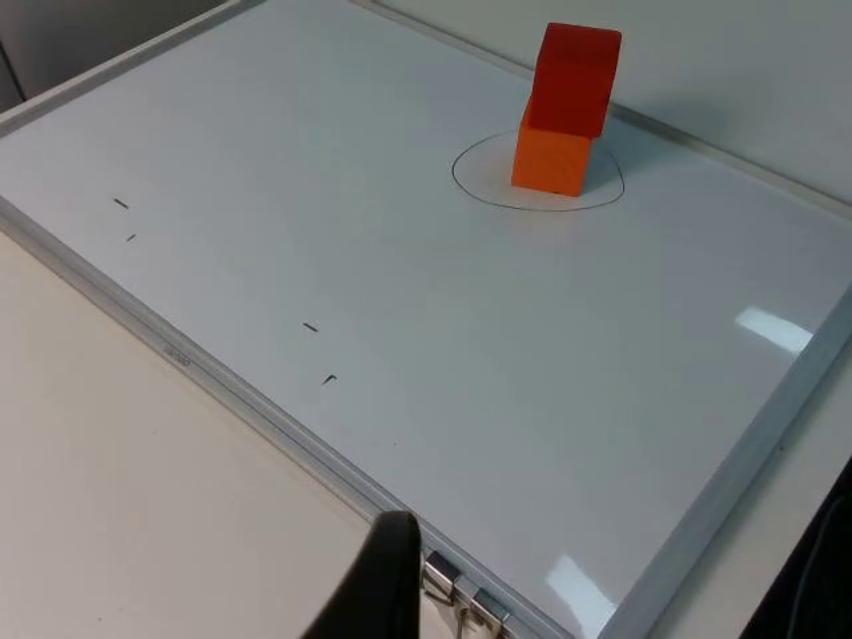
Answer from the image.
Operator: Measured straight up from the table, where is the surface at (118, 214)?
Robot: 0 mm
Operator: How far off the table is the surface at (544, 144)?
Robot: 42 mm
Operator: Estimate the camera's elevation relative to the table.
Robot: 392 mm
